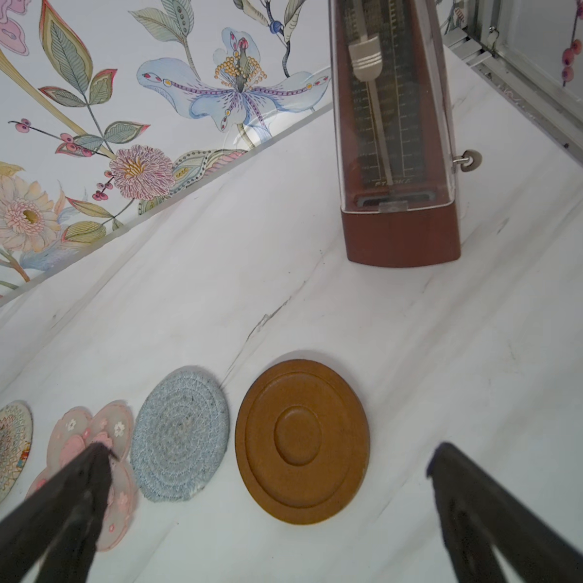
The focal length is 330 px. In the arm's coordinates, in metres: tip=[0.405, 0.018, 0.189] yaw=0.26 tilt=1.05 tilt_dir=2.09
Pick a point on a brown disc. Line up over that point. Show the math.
Brown disc: pixel (302, 430)
Where the gripper would land: (361, 470)
Error right in the picture: about -0.043 m
Error up in the picture: about 0.026 m
Picture right, in the arm's axes = (cos(yaw), sin(yaw)) = (cos(0.26), sin(0.26)) = (0.966, 0.257)
Picture up, in the arm's axes = (-sin(yaw), cos(yaw)) = (-0.257, 0.966)
Move = error right * picture right + error up * picture up = -0.043 * (0.966, 0.257) + 0.026 * (-0.257, 0.966) = (-0.048, 0.014) m
New position = tip + move = (0.405, 0.018) + (-0.048, 0.014) = (0.357, 0.032) m
Length of the move = sqrt((-0.048)^2 + 0.014^2) = 0.050 m
Lined up before the move (within 0.02 m)? 0.050 >= 0.02, so no
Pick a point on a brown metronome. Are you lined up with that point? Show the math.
Brown metronome: pixel (397, 159)
Where the gripper would land: (361, 470)
Error right in the picture: about 0.064 m
Error up in the picture: about 0.166 m
Picture right, in the arm's axes = (cos(yaw), sin(yaw)) = (cos(0.26), sin(0.26)) = (0.966, 0.257)
Picture up, in the arm's axes = (-sin(yaw), cos(yaw)) = (-0.257, 0.966)
Move = error right * picture right + error up * picture up = 0.064 * (0.966, 0.257) + 0.166 * (-0.257, 0.966) = (0.019, 0.177) m
New position = tip + move = (0.405, 0.018) + (0.019, 0.177) = (0.424, 0.195) m
Length of the move = sqrt(0.019^2 + 0.177^2) = 0.178 m
Lined up (within 0.02 m)? 0.178 >= 0.02, so no
